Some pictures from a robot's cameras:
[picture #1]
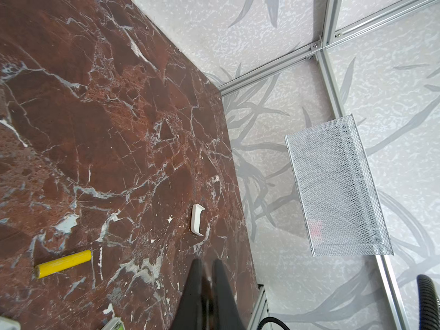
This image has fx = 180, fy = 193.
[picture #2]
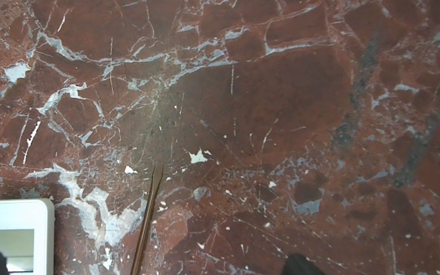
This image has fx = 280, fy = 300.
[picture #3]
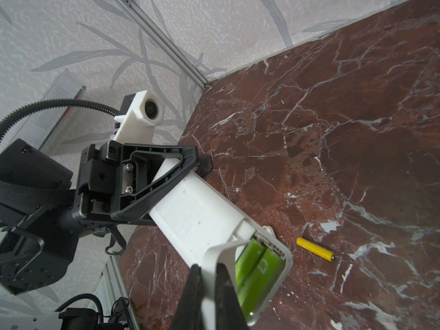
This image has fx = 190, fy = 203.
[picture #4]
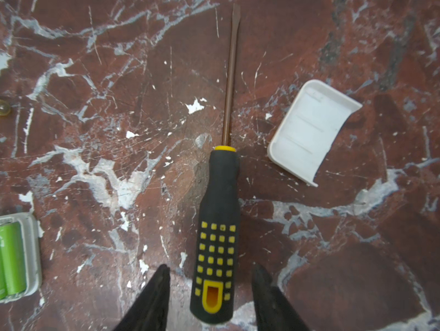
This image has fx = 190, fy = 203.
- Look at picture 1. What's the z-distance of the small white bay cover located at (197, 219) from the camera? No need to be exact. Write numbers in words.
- Fifteen inches.
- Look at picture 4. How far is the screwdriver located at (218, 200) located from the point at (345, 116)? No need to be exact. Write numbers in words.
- Four inches.
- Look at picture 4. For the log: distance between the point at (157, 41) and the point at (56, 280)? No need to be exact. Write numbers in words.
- Seven inches.
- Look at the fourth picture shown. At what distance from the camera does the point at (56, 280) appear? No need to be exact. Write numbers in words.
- Five inches.
